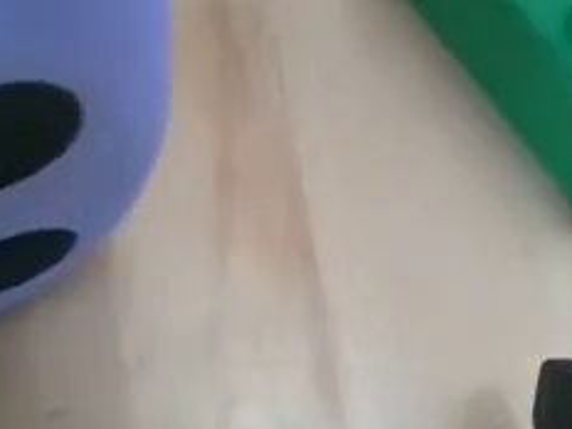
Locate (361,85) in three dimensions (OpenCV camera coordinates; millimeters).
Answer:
(11, -20, 129)

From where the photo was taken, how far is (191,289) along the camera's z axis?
0.362ft

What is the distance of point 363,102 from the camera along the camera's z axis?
128 millimetres

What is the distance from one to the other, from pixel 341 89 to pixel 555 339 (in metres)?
0.05

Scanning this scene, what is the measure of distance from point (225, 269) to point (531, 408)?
0.152 feet

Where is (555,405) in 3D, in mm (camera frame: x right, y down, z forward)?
(34, 25, 108)

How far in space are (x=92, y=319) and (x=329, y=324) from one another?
33 millimetres

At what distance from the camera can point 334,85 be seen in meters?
0.13

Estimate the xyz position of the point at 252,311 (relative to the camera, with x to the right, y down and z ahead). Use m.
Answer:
(-0.005, 0.013, 0.111)

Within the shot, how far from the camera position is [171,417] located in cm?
10.3

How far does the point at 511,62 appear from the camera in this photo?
12.5cm

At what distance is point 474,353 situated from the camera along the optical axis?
0.12 meters

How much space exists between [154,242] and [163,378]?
0.063 feet

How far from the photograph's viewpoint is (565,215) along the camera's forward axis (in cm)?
12.8

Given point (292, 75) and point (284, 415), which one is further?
point (292, 75)

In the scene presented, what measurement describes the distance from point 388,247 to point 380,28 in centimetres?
3.8

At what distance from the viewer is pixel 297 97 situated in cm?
12.6

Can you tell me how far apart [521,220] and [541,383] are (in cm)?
2.5

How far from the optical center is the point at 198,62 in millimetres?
125
